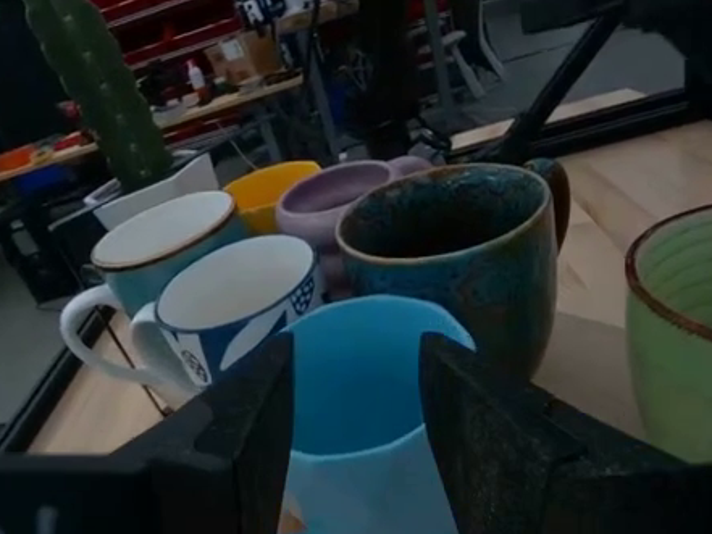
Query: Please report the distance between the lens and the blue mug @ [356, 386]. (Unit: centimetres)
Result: 23.2 centimetres
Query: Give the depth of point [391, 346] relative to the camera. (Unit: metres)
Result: 0.225 metres
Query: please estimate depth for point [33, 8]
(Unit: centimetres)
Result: 46.1 centimetres
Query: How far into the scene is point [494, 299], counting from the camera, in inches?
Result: 8.6 inches
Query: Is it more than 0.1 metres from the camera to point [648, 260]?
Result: yes
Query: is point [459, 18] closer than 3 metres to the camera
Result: yes
